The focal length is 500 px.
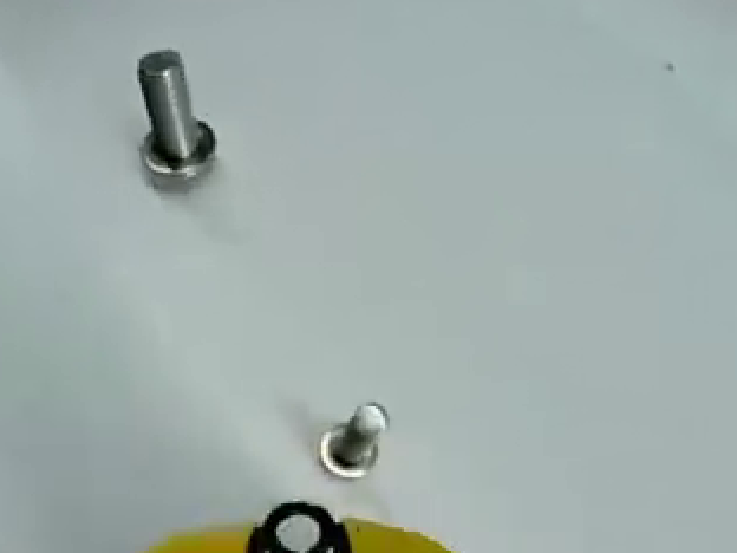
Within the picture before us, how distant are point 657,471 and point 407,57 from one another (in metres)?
0.27

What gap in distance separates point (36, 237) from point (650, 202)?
34.1 centimetres

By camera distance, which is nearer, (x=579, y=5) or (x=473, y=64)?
(x=473, y=64)

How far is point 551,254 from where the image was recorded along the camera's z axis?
0.24 metres

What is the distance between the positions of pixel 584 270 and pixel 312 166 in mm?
145

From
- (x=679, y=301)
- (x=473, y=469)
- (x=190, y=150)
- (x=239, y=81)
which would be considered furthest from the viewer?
(x=239, y=81)

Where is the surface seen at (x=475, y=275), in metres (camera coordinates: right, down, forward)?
(0.049, -0.001, 0.224)

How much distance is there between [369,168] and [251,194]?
60 mm

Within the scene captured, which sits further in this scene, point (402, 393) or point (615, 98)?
point (615, 98)

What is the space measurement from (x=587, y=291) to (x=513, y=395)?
2.74 inches

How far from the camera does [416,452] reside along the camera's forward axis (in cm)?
18.1

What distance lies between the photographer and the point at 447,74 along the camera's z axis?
0.29m

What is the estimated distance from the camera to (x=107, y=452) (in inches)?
6.39

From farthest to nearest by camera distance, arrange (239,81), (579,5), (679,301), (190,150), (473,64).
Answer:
(579,5)
(473,64)
(239,81)
(679,301)
(190,150)

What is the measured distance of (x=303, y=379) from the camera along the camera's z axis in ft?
0.62

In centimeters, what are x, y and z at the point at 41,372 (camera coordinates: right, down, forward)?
(-13.5, 3.9, 17.2)

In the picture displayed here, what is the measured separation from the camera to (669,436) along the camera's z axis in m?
0.20

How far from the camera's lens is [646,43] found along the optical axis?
1.244 feet

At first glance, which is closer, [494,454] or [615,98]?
[494,454]

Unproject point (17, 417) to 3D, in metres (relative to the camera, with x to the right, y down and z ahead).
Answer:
(-0.141, 0.057, 0.161)

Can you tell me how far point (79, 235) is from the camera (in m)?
0.21

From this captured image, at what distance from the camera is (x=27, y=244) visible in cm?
20.0

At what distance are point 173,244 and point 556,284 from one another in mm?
178
